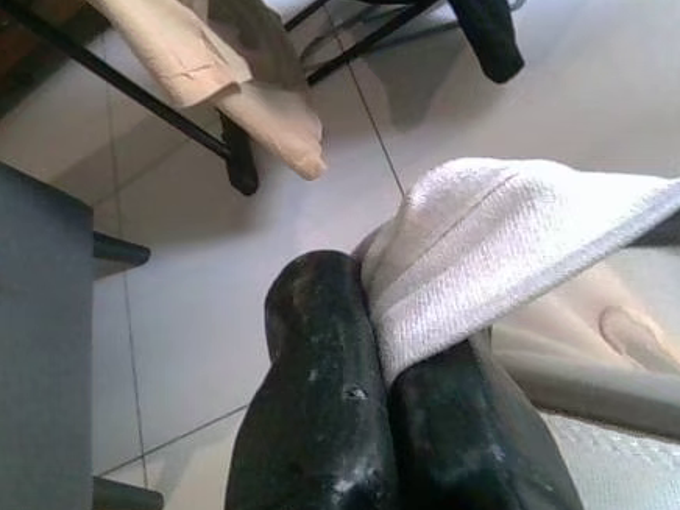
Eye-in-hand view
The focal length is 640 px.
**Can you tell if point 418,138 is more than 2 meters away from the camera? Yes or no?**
No.

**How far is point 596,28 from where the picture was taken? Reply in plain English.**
The z-distance from the camera to point 596,28 is 0.843 meters.

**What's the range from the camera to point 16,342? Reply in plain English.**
Measured from the camera, point 16,342 is 0.787 meters away.

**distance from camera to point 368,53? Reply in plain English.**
From the viewpoint of this photo, point 368,53 is 1.004 meters away.

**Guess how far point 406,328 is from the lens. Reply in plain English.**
Along the camera's viewing axis, point 406,328 is 0.069 meters out.

